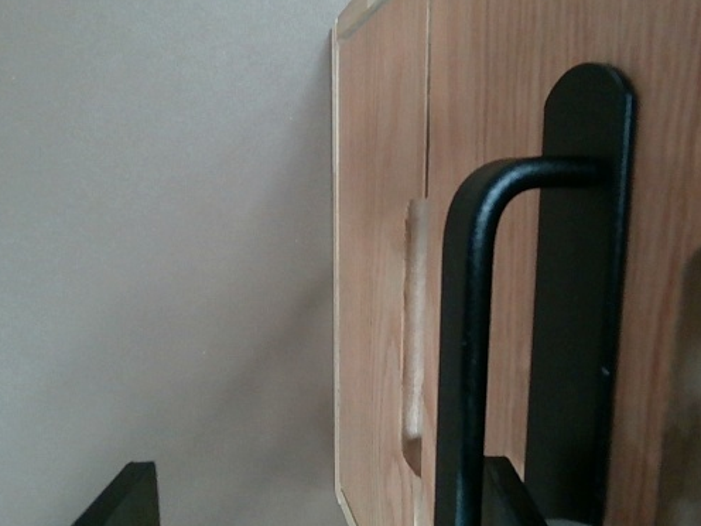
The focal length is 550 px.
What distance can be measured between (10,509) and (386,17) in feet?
1.213

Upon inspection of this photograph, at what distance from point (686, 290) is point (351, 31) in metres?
0.255

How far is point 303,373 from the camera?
1.257 ft

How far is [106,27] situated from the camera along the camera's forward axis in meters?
0.321

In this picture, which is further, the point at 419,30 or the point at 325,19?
the point at 325,19

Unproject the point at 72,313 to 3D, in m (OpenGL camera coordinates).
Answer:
(-0.172, -0.031, -0.340)

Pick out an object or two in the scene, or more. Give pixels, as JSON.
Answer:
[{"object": "thin black wire handle", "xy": [461, 386]}]

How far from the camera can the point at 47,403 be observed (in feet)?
1.129

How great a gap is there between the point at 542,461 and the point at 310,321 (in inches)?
9.85

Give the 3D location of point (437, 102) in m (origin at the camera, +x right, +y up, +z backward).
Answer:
(0.032, 0.060, -0.204)

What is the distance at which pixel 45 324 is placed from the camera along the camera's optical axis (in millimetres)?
337

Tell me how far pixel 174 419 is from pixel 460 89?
28.8 cm

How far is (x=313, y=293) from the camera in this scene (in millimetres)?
376

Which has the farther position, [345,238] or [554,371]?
[345,238]

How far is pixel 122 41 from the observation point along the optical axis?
1.063ft

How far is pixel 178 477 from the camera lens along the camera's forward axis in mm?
373

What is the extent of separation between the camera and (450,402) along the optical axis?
122 mm

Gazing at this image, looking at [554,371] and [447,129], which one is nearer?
[554,371]
